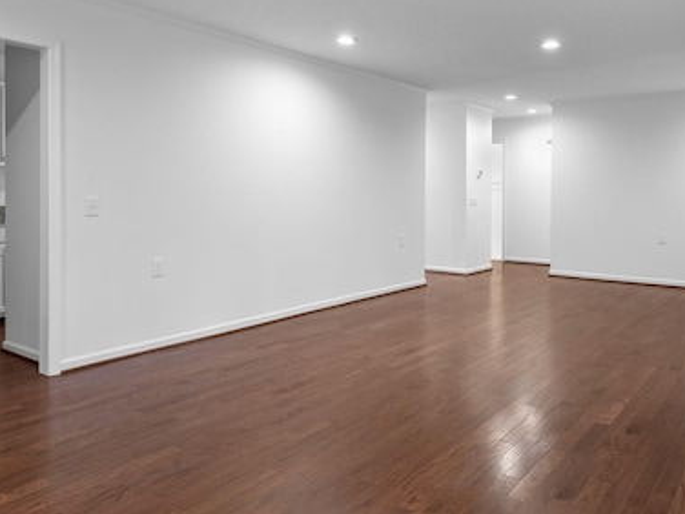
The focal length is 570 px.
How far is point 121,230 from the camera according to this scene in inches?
171

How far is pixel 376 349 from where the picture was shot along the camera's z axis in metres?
4.49

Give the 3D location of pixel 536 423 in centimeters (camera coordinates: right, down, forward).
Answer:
(101, 86, 294)

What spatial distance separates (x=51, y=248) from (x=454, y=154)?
5565 mm

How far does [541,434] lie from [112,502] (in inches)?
74.8

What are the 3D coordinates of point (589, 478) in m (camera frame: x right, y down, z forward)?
(1.04, 0.93, 2.37)

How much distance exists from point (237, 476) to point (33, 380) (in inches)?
82.9

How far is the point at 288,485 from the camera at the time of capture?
2.48m

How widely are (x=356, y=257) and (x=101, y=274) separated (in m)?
2.78

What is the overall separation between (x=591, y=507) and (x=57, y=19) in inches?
163

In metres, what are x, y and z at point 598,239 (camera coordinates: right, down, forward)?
(3.55, -0.23, 7.52)

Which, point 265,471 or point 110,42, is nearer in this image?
point 265,471

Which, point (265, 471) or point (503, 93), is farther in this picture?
point (503, 93)

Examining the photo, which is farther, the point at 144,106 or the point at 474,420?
the point at 144,106

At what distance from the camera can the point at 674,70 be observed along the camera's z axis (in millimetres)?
5467

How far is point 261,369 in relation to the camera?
4.08 meters

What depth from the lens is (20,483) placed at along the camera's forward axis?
2.64 meters

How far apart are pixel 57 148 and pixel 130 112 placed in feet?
1.86

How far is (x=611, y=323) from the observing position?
16.6 feet

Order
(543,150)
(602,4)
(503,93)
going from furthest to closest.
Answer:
(543,150), (503,93), (602,4)

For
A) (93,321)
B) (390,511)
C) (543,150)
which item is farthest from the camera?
(543,150)

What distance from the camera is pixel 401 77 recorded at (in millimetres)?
6366

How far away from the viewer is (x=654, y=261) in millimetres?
7062
